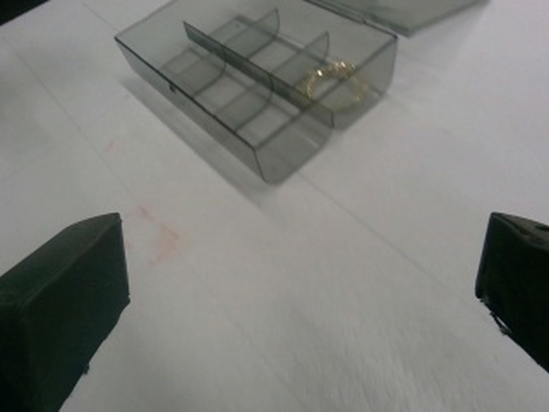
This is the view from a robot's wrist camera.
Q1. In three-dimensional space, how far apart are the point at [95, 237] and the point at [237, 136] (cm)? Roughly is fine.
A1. 14

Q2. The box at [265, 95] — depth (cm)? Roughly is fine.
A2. 27

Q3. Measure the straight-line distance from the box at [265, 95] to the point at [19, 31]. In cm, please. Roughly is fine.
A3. 33

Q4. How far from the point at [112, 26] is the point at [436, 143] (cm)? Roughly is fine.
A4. 34

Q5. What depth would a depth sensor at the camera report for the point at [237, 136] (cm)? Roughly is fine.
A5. 21

